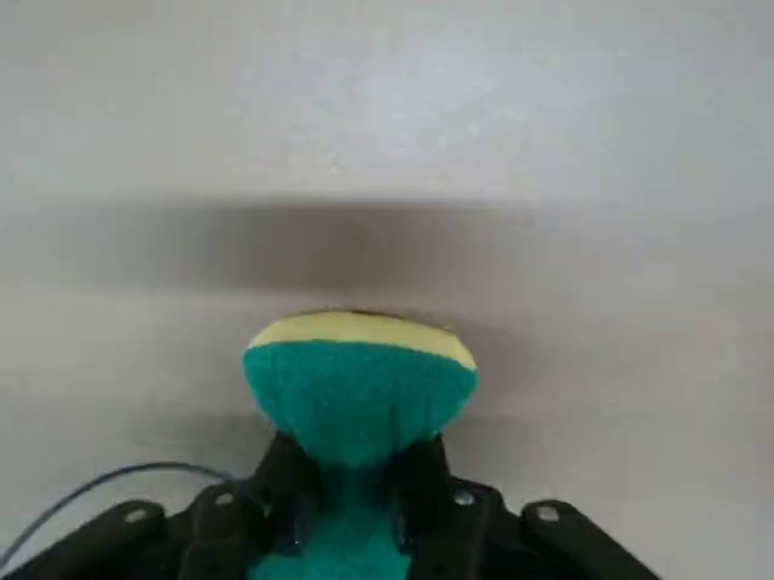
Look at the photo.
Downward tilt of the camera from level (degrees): 77 deg
